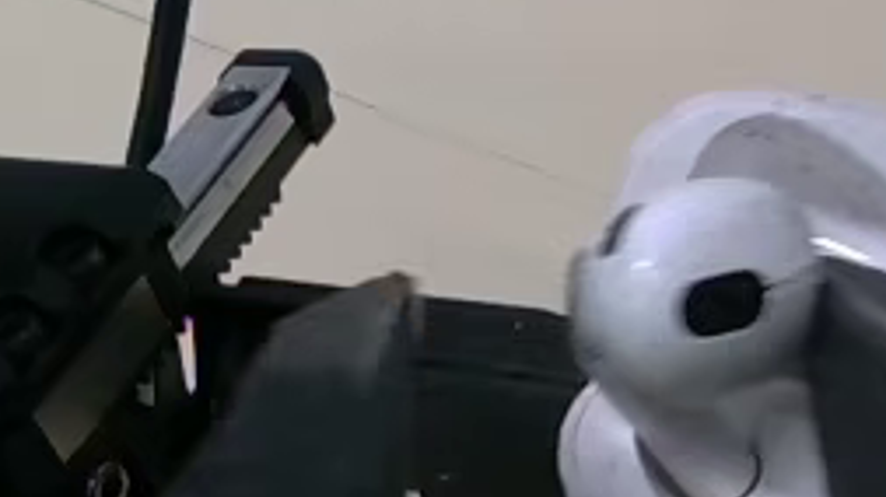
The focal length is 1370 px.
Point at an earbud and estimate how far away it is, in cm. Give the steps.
Position in the image: (695, 288)
Edges: (572, 308), (801, 362)
Apparent size = √((801 - 572)² + (362 - 308)²) = 235 px
Physical size ≈ 1.6 cm
Distance = focal length × physical size / apparent size = 1370 × 1.6 / 235 = 9.3 cm
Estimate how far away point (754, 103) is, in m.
0.113
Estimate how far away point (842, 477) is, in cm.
8.7
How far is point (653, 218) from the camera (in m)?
0.094
